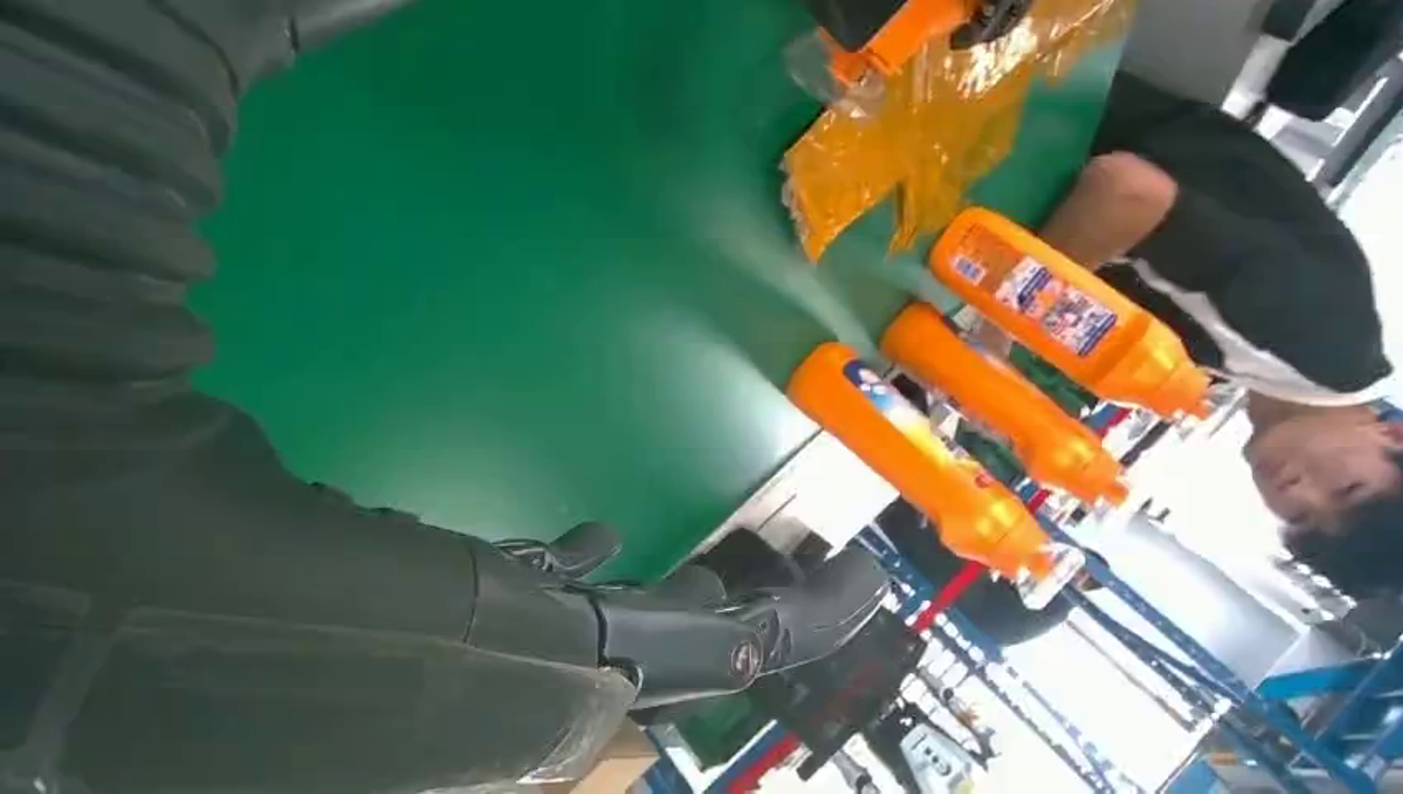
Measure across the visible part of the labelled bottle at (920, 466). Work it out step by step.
Physical span: about 28.8 cm
Edge pixels: (803, 362), (1058, 590)
Span in pixels = sqrt((1058 - 803)^2 + (590 - 362)^2) = 342 px
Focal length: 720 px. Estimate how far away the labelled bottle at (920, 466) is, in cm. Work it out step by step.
Distance = focal length * physical span / span in pixels = 720 * 28.8 / 342 = 60.6 cm
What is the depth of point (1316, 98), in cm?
112.0
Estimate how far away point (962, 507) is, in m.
0.590
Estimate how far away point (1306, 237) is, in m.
0.792
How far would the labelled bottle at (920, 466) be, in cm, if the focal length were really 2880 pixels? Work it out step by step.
Distance = focal length * physical span / span in pixels = 2880 * 28.8 / 342 = 242.5 cm
